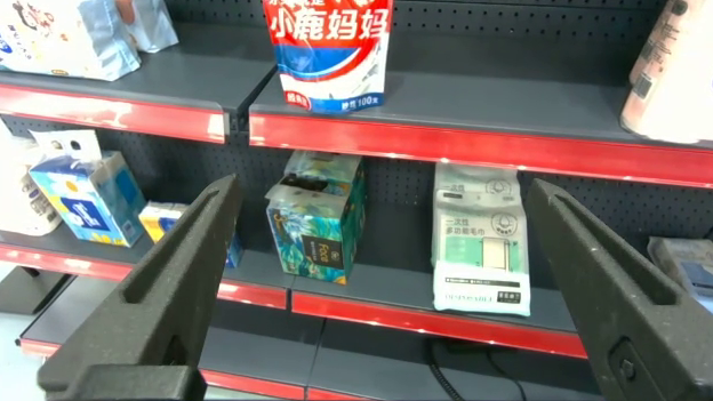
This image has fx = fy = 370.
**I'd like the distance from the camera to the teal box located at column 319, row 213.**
Maybe 616 millimeters.

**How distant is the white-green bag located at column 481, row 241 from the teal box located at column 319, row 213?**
It's about 315 millimeters.

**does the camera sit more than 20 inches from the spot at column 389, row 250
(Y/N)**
Y

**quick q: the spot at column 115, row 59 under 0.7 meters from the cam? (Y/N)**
Y

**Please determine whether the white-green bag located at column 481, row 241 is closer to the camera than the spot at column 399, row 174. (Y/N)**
Y

